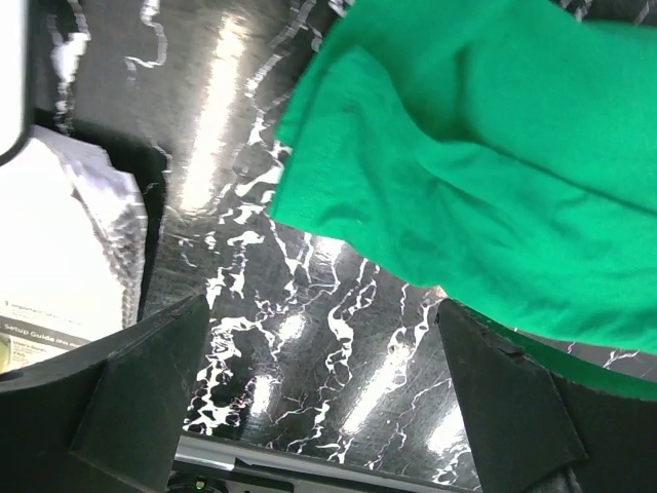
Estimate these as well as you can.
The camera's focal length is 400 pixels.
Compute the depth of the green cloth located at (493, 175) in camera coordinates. Roughly 228 millimeters.
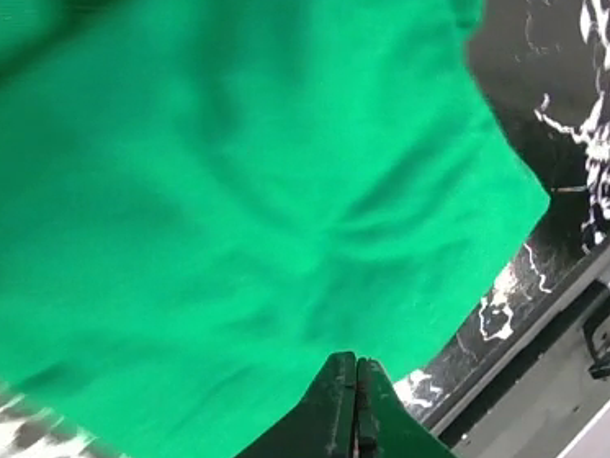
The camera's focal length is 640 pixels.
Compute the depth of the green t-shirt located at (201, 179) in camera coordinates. Roughly 183 millimeters.
